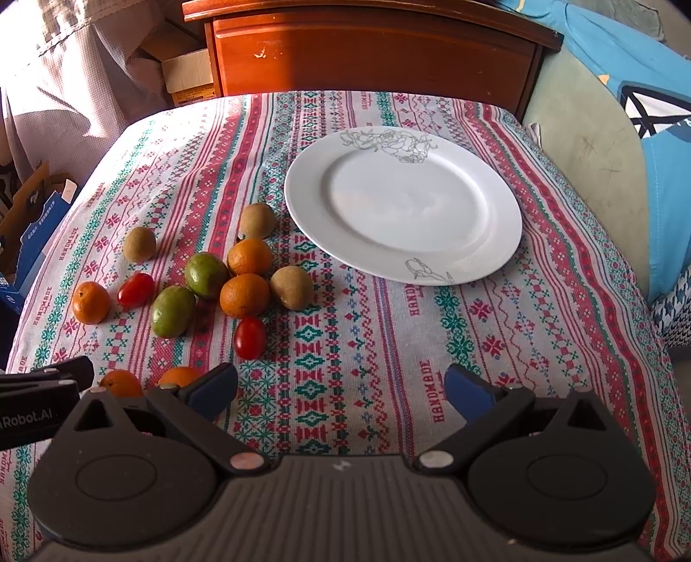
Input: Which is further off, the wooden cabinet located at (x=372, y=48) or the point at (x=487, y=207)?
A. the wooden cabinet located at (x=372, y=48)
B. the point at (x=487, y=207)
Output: A.
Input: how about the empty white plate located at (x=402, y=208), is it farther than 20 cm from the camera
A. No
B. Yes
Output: B.
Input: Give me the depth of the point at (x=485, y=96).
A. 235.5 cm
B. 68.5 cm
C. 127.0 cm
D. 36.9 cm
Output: D.
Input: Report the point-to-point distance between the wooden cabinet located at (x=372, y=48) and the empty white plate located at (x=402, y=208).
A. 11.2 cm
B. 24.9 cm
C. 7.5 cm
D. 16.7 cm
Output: B.
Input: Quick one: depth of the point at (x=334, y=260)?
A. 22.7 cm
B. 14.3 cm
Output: A.
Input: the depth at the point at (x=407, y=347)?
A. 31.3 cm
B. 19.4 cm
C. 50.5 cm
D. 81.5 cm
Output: B.
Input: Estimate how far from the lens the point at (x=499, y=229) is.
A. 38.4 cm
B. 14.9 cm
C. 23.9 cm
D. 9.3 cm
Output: C.
